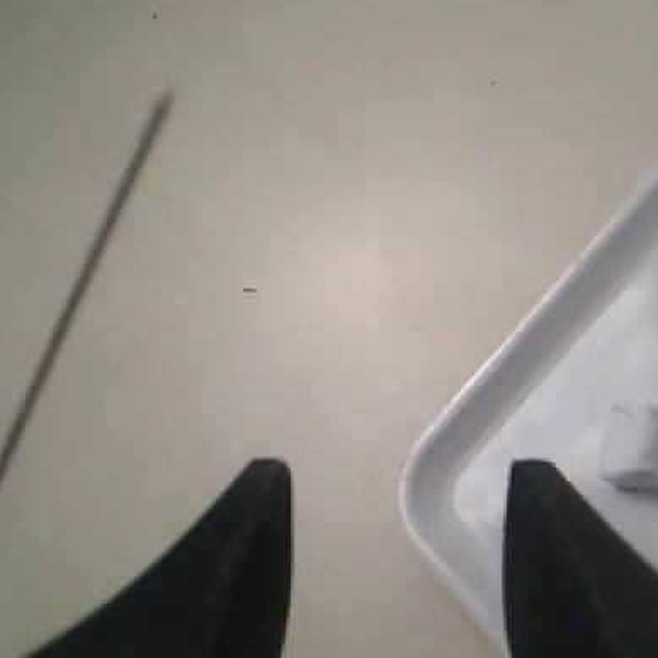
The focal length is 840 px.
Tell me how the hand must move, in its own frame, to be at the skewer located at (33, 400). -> Move the gripper 191 mm left, 134 mm down and 297 mm forward.
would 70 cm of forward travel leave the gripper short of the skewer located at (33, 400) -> No
